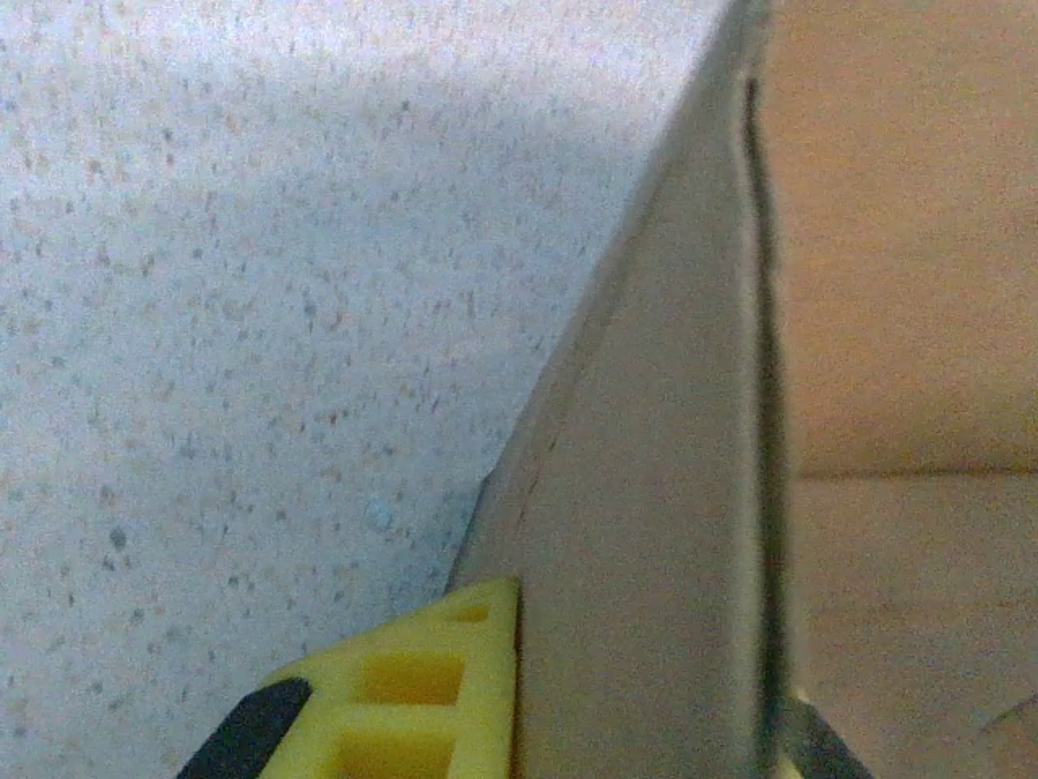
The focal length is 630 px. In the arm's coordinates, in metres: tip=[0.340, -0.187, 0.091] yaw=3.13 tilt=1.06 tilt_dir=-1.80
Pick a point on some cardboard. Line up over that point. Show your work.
Cardboard: at (633, 510)
Going straight down, the gripper lands at: (527, 620)
Gap right in the image ≈ -0.006 m, ignoring height (the point only appears right of the landing spot because of the viewpoint)
Gap up in the image ≈ 0.001 m
Image right, in the arm's axes = (cos(yaw), sin(yaw)) = (cos(3.13), sin(3.13)) = (-1.000, 0.012)
Image up, in the arm's axes = (-sin(yaw), cos(yaw)) = (-0.012, -1.000)
Move = gap right × image right + gap up × image up = -0.006 × (-1.000, 0.012) + 0.001 × (-0.012, -1.000) = (0.006, -0.001) m
New position = tip + move = (0.340, -0.187) + (0.006, -0.001) = (0.346, -0.188) m
Length of the move = √(0.006² + (-0.001)²) = 0.006 m
Lined up before moving (within 0.02 m)? 0.006 < 0.02, so yes
